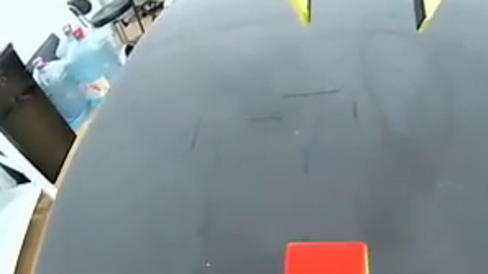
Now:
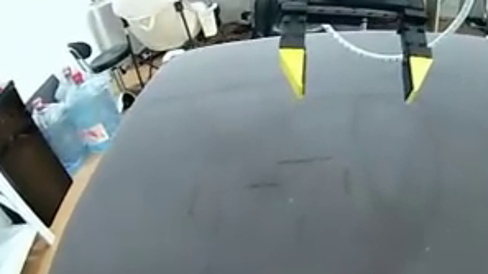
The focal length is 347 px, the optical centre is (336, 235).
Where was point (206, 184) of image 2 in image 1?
[207, 120]
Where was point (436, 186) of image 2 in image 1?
[449, 121]
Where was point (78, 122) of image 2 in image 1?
[80, 77]
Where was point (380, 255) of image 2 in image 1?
[390, 189]
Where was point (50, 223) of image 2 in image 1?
[54, 180]
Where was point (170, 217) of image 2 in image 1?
[169, 155]
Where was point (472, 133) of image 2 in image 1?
[486, 72]
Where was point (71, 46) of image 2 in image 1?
[70, 4]
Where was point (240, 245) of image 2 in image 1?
[242, 179]
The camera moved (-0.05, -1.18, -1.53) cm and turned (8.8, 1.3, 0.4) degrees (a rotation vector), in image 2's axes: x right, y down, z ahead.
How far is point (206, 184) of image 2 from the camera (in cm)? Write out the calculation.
In image 1: (207, 120)
Lens distortion: too large to triangulate
Depth ≈ 35.7 cm
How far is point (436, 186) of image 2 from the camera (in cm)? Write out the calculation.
In image 1: (449, 121)
Lens distortion: too large to triangulate
Depth ≈ 34.3 cm
